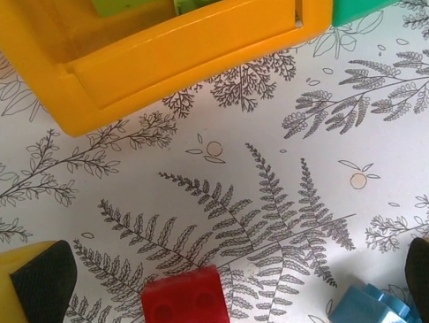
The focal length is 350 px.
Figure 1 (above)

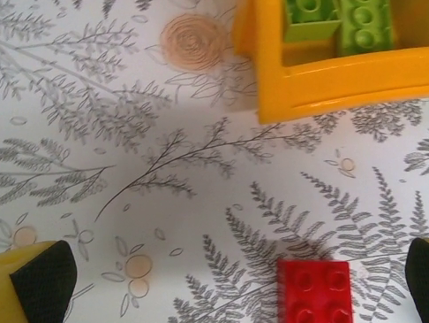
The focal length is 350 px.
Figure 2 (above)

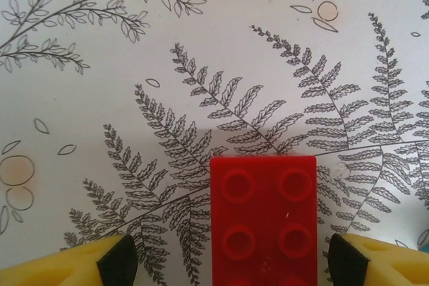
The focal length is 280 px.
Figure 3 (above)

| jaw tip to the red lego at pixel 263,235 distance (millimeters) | 19 |
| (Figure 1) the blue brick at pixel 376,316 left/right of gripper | right |
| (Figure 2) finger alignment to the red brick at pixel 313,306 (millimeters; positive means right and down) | +35, +69 |
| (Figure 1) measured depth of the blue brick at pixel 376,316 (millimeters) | 133 |
